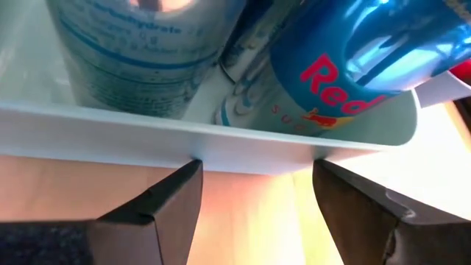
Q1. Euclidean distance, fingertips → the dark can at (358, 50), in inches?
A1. 2.5 inches

